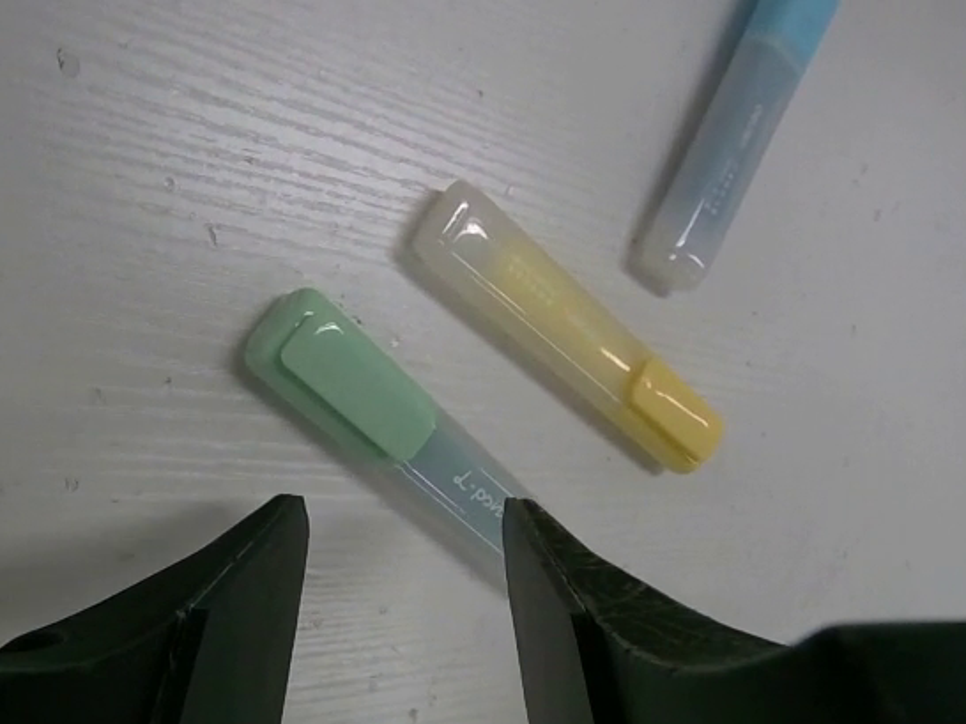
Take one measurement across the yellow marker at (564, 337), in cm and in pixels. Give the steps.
Real size: about 2.2 cm
Edges: (542, 362), (596, 303)
Apparent size = sqrt((596 - 542)^2 + (362 - 303)^2) = 80 px
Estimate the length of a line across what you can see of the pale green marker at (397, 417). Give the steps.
Real size: about 2.3 cm
Edges: (360, 461), (422, 389)
Apparent size = sqrt((422 - 360)^2 + (461 - 389)^2) = 95 px
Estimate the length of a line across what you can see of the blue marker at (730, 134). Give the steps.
Real size: about 2.1 cm
Edges: (702, 121), (764, 151)
Apparent size = sqrt((764 - 702)^2 + (151 - 121)^2) = 69 px
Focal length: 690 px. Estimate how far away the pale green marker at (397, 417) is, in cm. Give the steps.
Depth = focal length * real size / apparent size = 690 * 2.3 / 95 = 16.7 cm
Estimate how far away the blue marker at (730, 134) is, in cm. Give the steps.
Depth = focal length * real size / apparent size = 690 * 2.1 / 69 = 21.0 cm
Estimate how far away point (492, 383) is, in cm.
19.3
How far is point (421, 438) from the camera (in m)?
0.166
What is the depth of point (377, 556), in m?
0.184
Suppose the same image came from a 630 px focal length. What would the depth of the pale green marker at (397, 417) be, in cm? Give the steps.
Depth = focal length * real size / apparent size = 630 * 2.3 / 95 = 15.3 cm
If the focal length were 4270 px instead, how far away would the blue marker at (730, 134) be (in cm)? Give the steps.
Depth = focal length * real size / apparent size = 4270 * 2.1 / 69 = 130.0 cm
